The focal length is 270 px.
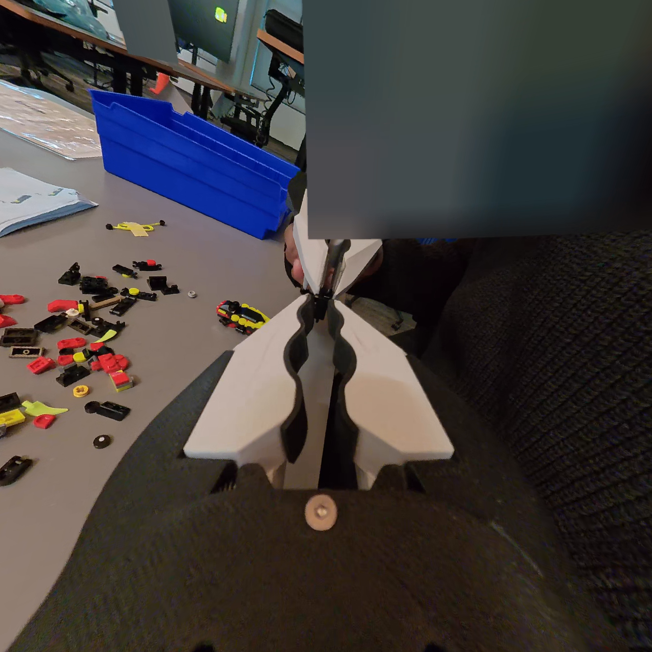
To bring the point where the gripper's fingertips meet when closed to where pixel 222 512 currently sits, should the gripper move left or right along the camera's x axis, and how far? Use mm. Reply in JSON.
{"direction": "left", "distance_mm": 19}

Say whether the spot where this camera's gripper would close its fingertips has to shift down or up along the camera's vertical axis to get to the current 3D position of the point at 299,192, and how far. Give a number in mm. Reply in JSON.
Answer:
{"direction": "up", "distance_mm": 82}

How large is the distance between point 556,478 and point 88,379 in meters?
0.29

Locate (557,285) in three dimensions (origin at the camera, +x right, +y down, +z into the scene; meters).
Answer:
(0.136, -0.024, 0.161)

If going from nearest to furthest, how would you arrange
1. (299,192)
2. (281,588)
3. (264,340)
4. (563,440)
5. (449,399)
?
(281,588) → (449,399) → (264,340) → (563,440) → (299,192)

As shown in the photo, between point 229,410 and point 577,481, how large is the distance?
15.6cm

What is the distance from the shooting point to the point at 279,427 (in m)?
0.07

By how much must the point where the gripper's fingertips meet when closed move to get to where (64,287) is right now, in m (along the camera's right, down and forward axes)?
(-0.233, -0.020, 0.091)

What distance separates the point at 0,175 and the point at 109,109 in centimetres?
15.8

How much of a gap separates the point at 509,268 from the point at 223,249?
0.36 meters

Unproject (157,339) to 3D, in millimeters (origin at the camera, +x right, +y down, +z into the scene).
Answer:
(-150, 12, 243)

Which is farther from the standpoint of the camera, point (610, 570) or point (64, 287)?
point (64, 287)

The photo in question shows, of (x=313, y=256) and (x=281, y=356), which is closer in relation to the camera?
(x=281, y=356)

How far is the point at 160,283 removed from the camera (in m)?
0.29

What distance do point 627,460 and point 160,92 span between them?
12.570ft

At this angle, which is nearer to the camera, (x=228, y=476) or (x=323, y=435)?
(x=228, y=476)

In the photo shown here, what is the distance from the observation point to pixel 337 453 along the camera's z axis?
0.23 m

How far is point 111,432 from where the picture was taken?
176 millimetres

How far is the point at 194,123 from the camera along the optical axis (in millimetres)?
548

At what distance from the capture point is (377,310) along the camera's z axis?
79.02 inches

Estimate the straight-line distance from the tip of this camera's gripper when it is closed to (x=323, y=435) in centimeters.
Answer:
14.0

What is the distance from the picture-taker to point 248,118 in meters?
3.30

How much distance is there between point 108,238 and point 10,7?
210.8 centimetres

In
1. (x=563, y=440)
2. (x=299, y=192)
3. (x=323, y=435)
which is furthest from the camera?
(x=323, y=435)

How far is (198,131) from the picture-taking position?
0.55 metres

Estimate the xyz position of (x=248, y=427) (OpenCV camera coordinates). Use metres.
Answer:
(-0.020, 0.026, 0.070)

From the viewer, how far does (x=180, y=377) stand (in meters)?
0.23
